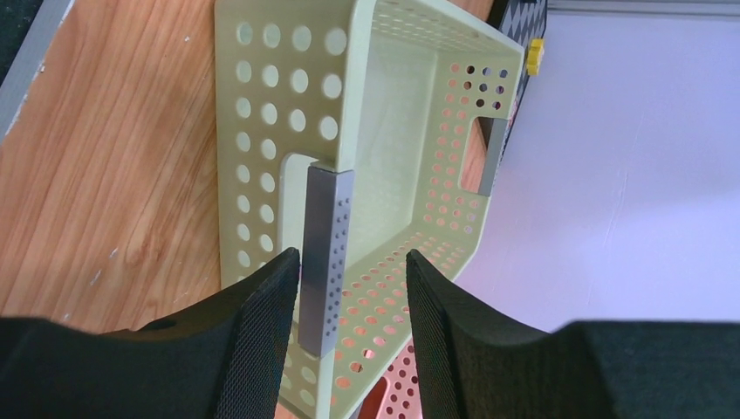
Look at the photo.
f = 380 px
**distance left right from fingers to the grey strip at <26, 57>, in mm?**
98 to the left

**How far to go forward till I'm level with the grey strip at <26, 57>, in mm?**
26

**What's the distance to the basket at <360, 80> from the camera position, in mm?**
128

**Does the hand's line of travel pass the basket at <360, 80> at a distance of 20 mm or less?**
no

